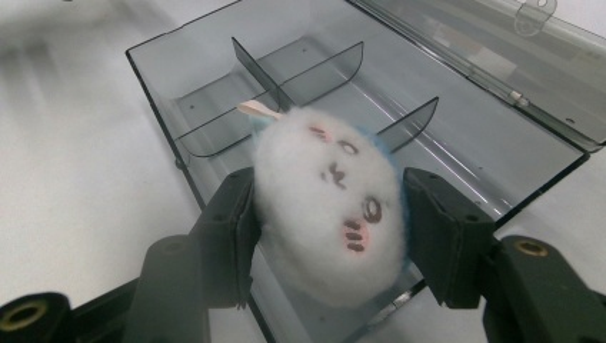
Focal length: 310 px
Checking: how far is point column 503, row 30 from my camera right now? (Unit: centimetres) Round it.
I'd say 21 centimetres.

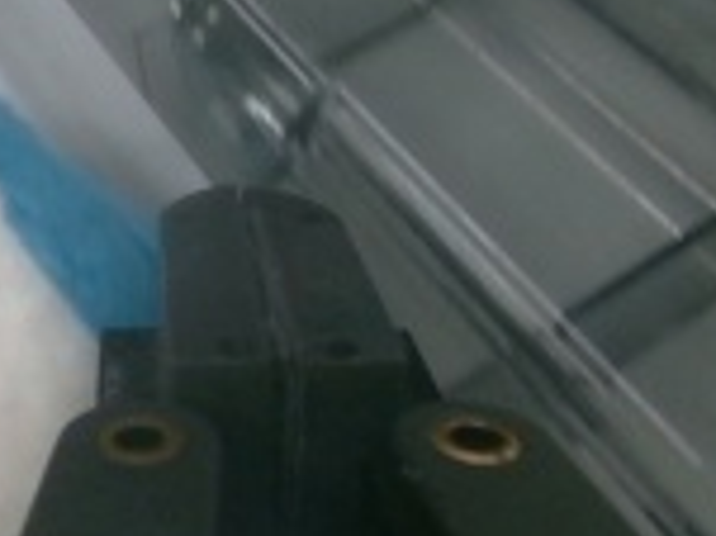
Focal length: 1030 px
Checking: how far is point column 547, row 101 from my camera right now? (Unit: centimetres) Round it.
I'd say 15 centimetres.

